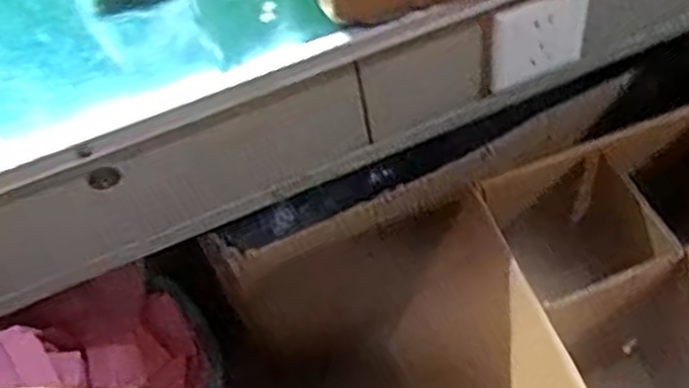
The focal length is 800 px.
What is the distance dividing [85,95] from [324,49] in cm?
15.2

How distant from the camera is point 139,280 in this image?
0.868m

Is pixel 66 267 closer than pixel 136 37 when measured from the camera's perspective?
No

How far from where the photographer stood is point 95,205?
563mm

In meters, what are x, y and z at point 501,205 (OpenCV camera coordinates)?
(0.119, 0.009, 0.595)

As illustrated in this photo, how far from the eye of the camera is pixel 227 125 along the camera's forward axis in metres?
0.557

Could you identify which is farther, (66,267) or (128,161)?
(66,267)

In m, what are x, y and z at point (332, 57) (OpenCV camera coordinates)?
(-0.007, -0.086, 0.508)

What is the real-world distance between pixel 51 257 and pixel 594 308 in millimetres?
393

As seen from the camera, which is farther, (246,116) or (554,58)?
(554,58)

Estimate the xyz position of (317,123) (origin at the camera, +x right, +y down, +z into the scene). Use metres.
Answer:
(-0.019, -0.051, 0.591)

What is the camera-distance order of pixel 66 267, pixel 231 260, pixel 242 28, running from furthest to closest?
pixel 231 260
pixel 66 267
pixel 242 28

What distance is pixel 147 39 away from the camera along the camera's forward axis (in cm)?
53.4

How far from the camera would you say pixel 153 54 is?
1.743 ft

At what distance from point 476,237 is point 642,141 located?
0.581 ft

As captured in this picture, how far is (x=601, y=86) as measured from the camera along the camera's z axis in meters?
0.745

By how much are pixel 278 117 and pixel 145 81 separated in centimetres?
9.3

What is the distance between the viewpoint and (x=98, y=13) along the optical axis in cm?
53.7

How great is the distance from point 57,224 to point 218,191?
0.367 feet

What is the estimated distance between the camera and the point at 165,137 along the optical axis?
53.9 cm

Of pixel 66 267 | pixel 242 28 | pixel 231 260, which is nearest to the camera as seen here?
pixel 242 28

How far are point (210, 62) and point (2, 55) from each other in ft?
0.418

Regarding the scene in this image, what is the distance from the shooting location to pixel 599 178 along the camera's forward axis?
0.593 m
